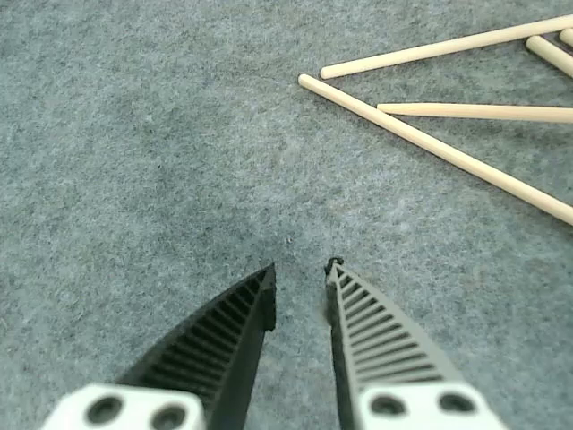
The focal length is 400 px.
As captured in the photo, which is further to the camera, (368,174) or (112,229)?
(112,229)

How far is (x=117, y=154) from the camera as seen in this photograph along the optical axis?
0.205m

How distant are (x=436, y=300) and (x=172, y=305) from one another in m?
0.108

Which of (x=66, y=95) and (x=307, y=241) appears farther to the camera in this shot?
(x=66, y=95)

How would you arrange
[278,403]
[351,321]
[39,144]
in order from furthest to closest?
[39,144] > [278,403] > [351,321]

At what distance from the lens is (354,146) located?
17.7 cm

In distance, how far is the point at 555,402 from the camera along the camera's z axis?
0.133 m

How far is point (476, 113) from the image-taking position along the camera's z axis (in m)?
0.165

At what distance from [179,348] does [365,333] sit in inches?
1.72

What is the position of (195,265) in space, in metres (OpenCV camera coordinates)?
(-0.040, 0.023, 0.177)

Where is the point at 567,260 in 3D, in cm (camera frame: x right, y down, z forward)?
(10.1, 1.7, 14.5)

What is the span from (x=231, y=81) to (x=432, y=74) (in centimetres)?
9.5

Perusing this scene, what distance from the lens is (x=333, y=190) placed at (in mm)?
173

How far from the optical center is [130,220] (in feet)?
0.628

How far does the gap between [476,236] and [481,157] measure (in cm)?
3.3

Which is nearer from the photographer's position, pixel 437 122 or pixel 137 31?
pixel 437 122

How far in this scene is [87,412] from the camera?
0.233 feet

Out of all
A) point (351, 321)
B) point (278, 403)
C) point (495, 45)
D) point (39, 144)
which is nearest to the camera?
point (351, 321)

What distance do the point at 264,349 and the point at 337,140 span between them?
9.4 cm

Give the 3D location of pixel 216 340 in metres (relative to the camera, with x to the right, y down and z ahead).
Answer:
(-0.017, 0.030, 0.097)

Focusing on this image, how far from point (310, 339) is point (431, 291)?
49 millimetres

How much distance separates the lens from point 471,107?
165mm

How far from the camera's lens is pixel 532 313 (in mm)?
143
